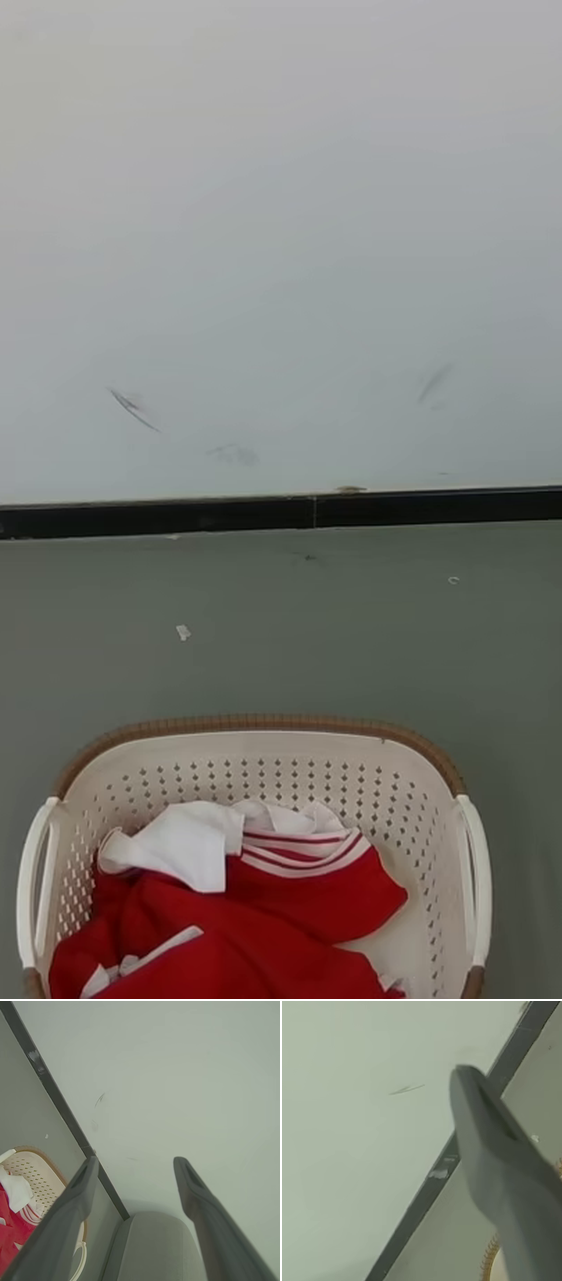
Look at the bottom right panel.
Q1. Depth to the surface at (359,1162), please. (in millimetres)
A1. Around 855 millimetres.

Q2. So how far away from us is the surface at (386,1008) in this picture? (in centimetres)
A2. Its depth is about 61.6 centimetres.

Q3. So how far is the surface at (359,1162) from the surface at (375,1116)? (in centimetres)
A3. It comes to 12.1 centimetres.

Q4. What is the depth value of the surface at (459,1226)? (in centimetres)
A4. It's about 90.2 centimetres away.

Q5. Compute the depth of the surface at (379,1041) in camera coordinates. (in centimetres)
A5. The camera is 65.7 centimetres from the surface at (379,1041).

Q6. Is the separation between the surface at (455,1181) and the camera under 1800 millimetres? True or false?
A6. true

